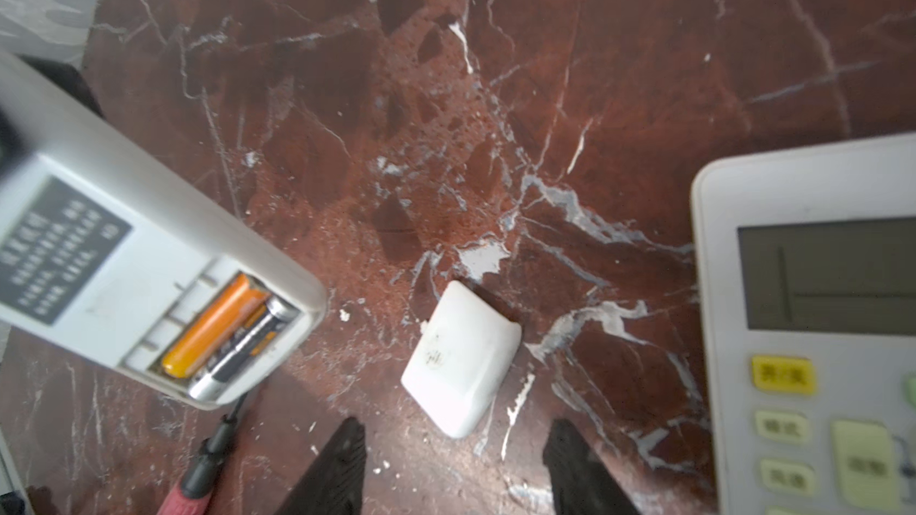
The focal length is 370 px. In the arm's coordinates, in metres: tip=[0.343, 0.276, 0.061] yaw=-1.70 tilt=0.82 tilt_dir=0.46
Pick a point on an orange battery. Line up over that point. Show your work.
Orange battery: at (244, 295)
Where the gripper would land: (514, 392)
Offset right in the image ≈ -0.046 m
Offset up in the image ≈ 0.032 m
Image right, in the arm's axes = (cos(yaw), sin(yaw)) = (cos(-1.70), sin(-1.70)) = (-0.129, -0.992)
Image up, in the arm's axes = (-sin(yaw), cos(yaw)) = (0.992, -0.129)
Move = offset right · image right + offset up · image up = -0.046 · (-0.129, -0.992) + 0.032 · (0.992, -0.129) = (0.038, 0.042) m
New position = tip + move = (0.343, 0.276) + (0.038, 0.042) = (0.381, 0.318) m
Length of the move = √(0.038² + 0.042²) = 0.057 m
Lined up before moving (within 0.02 m)? 0.057 ≥ 0.02, so no
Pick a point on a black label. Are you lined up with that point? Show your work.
Black label: at (67, 234)
Where the gripper would land: (514, 392)
Offset right in the image ≈ -0.064 m
Offset up in the image ≈ 0.046 m
Image right, in the arm's axes = (cos(yaw), sin(yaw)) = (cos(-1.70), sin(-1.70)) = (-0.129, -0.992)
Image up, in the arm's axes = (-sin(yaw), cos(yaw)) = (0.992, -0.129)
Move = offset right · image right + offset up · image up = -0.064 · (-0.129, -0.992) + 0.046 · (0.992, -0.129) = (0.054, 0.058) m
New position = tip + move = (0.343, 0.276) + (0.054, 0.058) = (0.397, 0.334) m
Length of the move = √(0.054² + 0.058²) = 0.079 m
Lined up (within 0.02 m)? 0.079 ≥ 0.02, so no
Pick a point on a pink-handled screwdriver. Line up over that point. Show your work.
Pink-handled screwdriver: at (183, 509)
Where the gripper would land: (514, 392)
Offset right in the image ≈ -0.184 m
Offset up in the image ≈ -0.072 m
Image right, in the arm's axes = (cos(yaw), sin(yaw)) = (cos(-1.70), sin(-1.70)) = (-0.129, -0.992)
Image up, in the arm's axes = (-sin(yaw), cos(yaw)) = (0.992, -0.129)
Move = offset right · image right + offset up · image up = -0.184 · (-0.129, -0.992) + (-0.072) · (0.992, -0.129) = (-0.048, 0.192) m
New position = tip + move = (0.343, 0.276) + (-0.048, 0.192) = (0.295, 0.468) m
Length of the move = √((-0.048)² + 0.192²) = 0.198 m
Lined up before moving (within 0.02 m)? 0.198 ≥ 0.02, so no
